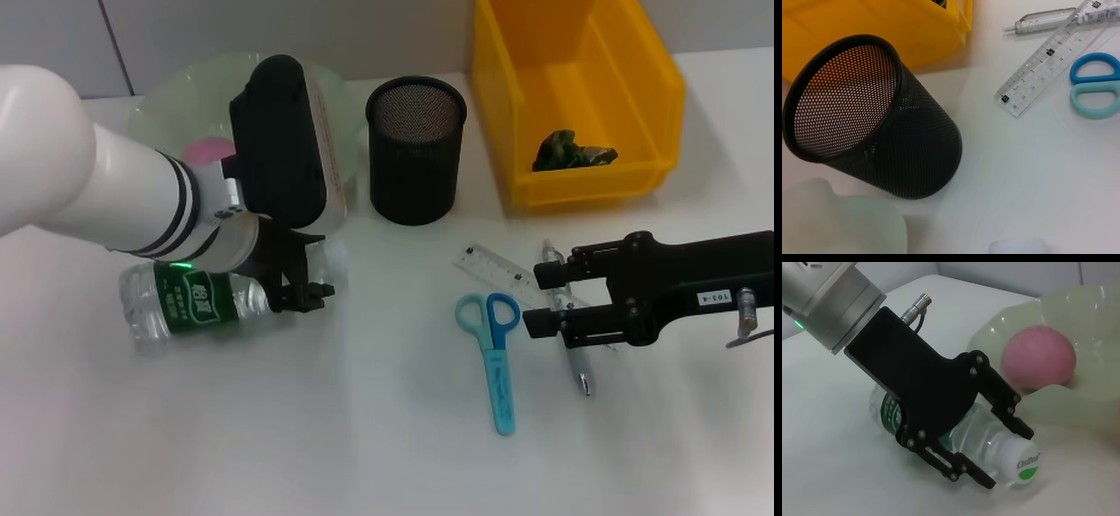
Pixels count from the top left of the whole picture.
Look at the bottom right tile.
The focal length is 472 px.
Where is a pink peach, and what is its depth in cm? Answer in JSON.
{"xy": [1038, 356], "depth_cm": 42.9}
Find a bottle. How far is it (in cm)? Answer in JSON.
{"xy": [978, 432], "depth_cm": 36.0}
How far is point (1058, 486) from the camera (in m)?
0.356
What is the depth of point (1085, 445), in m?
0.384
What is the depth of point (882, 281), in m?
0.893
